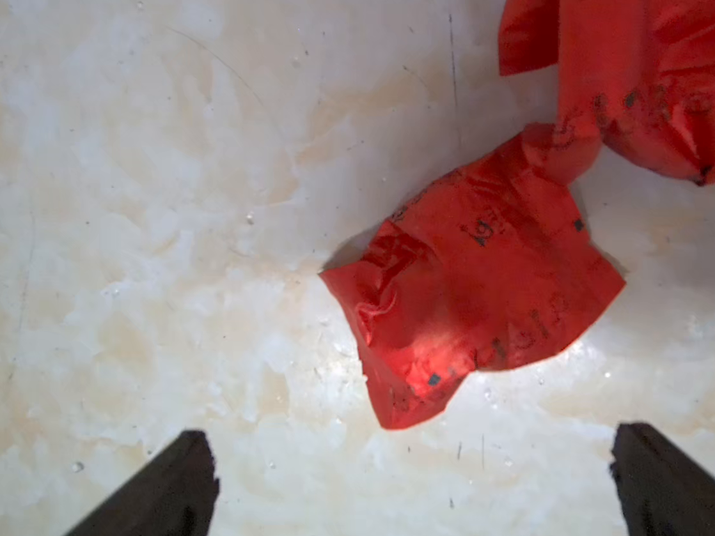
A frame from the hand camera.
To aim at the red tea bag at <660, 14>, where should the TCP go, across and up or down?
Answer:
right by 5.2 centimeters / up by 8.3 centimeters
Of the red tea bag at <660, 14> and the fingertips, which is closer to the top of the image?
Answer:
the red tea bag at <660, 14>
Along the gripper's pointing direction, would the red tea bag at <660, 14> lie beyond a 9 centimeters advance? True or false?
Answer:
false
